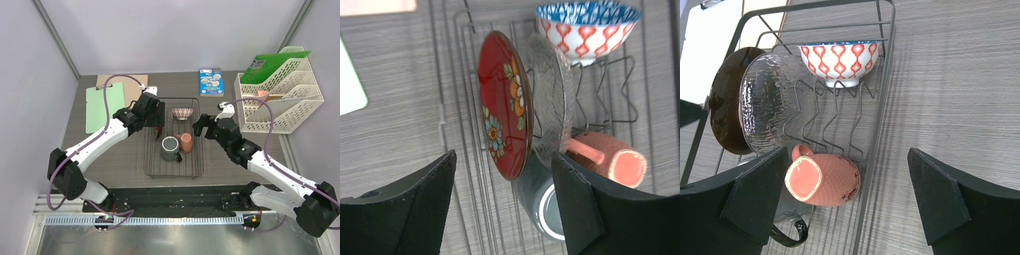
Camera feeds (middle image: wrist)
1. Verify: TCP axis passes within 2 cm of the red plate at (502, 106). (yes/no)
no
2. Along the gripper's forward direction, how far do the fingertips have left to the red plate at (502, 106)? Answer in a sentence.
Counting only the direction the gripper points, the red plate at (502, 106) is ahead of the jaw tips by 0.090 m.
